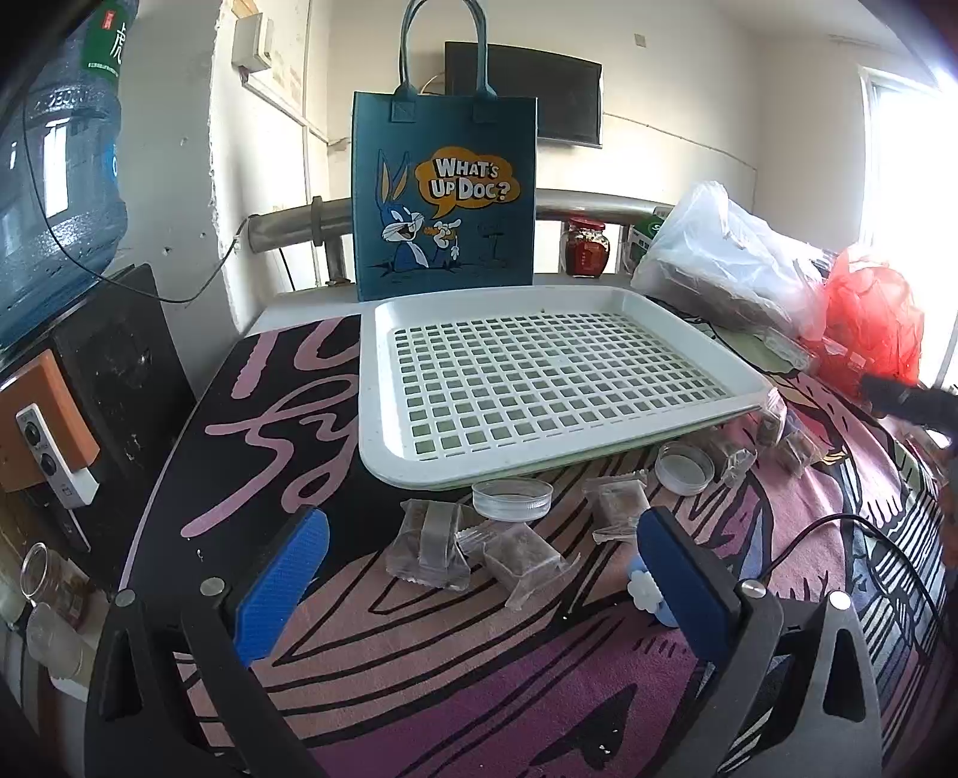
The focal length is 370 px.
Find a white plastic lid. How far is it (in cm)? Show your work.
Pixel: (487, 501)
Edge pixels: (473, 500), (551, 500)
Apparent size = 551 − 473 = 78 px
True size ≈ 3.7 cm
Distance from the camera = focal length × true size / apparent size = 370 × 3.7 / 78 = 17.6 cm
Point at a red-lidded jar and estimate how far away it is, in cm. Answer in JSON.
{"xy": [584, 247], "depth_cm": 56.0}
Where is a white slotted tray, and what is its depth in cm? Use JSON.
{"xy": [477, 385], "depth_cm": 27.4}
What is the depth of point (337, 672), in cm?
11.3
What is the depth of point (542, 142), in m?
1.38
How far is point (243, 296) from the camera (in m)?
0.43
